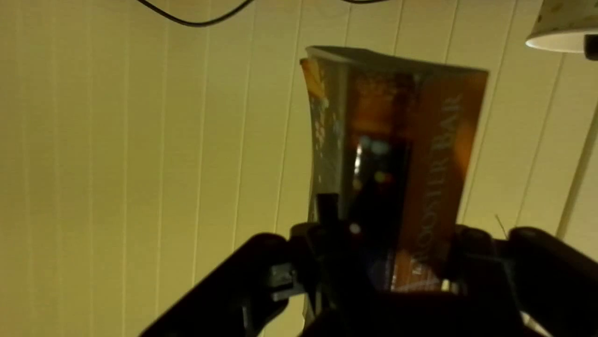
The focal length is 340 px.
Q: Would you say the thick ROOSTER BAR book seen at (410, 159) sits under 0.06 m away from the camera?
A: No.
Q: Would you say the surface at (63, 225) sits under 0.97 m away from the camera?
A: Yes.
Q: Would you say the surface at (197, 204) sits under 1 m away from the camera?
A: Yes.
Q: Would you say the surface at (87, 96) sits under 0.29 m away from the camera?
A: No.
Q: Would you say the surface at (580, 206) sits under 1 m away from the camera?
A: Yes.
